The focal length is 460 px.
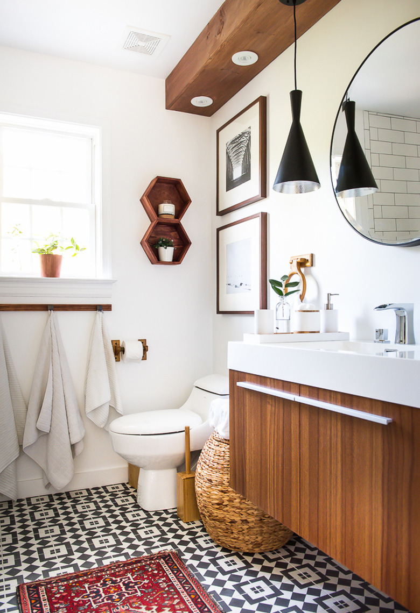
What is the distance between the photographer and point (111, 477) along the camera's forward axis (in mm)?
2793

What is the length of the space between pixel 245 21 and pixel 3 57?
56.5 inches

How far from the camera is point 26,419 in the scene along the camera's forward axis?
2.56 m

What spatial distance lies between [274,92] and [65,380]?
6.32ft

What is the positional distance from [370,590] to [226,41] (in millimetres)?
2370

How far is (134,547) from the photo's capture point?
79.1 inches

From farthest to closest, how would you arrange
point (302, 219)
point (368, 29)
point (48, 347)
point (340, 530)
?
point (48, 347)
point (302, 219)
point (368, 29)
point (340, 530)

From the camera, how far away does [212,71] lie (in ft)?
8.11

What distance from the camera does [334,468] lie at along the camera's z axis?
123 cm

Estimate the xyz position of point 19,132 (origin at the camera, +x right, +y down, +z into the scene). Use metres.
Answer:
(-1.12, -1.03, 2.74)

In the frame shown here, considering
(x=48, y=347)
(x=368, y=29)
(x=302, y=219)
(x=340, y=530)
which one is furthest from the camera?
(x=48, y=347)

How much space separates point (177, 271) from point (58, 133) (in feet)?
3.65

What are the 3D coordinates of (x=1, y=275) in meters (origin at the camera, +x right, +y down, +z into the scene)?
(-1.17, -0.18, 2.61)

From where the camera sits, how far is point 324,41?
2002mm

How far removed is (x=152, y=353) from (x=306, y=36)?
1.91 meters

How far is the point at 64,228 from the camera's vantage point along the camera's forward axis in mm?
2828

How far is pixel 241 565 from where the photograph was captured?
1.84 metres

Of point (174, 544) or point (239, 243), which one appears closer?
point (174, 544)

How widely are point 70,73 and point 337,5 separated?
62.5 inches

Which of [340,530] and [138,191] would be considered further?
[138,191]

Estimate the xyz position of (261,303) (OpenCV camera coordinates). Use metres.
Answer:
(0.28, -0.02, 2.49)

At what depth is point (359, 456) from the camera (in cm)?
114

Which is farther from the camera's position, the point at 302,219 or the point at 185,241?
the point at 185,241
